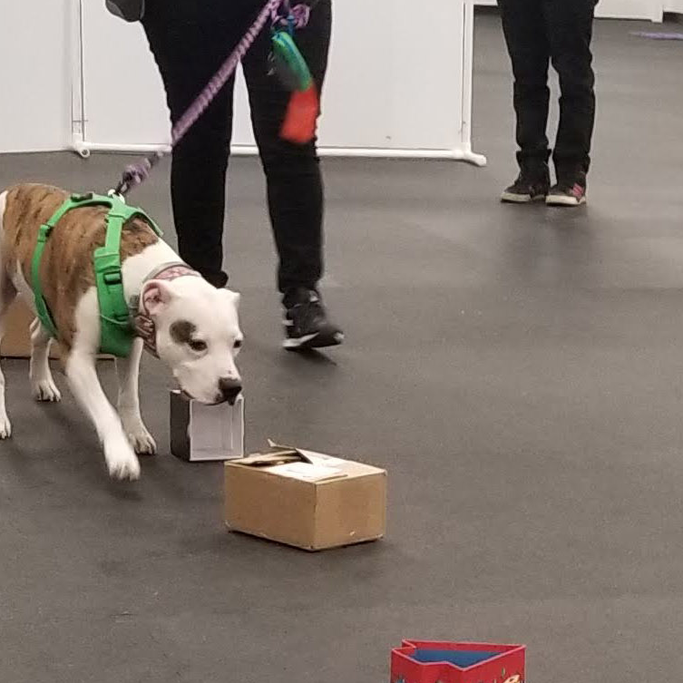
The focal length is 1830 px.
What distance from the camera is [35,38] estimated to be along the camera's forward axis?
757 cm

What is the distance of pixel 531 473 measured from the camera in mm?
3418

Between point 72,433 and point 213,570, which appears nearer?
point 213,570

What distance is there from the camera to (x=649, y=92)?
37.8ft

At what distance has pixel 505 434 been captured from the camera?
369 cm

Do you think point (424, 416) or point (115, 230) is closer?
point (115, 230)

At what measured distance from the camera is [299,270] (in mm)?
4277

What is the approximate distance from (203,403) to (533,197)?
378 cm

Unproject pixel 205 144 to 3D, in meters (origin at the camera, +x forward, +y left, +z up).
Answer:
(4.18, 0.31, 0.45)

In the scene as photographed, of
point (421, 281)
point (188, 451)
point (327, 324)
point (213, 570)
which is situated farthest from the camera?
point (421, 281)

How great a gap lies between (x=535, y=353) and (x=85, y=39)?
3.83 metres

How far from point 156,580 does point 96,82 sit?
516cm

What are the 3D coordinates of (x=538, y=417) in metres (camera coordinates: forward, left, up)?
(3.82, -0.41, -0.16)

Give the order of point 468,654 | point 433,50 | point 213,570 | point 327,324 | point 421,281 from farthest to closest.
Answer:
point 433,50 → point 421,281 → point 327,324 → point 213,570 → point 468,654

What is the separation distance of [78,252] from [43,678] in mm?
1017

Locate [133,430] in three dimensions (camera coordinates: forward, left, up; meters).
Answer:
(3.49, 0.39, -0.17)

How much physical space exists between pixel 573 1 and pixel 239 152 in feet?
6.57

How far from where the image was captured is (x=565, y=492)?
331 cm

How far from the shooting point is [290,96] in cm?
413

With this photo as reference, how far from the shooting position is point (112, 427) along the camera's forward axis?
326 cm

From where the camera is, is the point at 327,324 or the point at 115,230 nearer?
the point at 115,230

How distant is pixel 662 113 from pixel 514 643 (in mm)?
8012

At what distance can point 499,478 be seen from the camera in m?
3.39
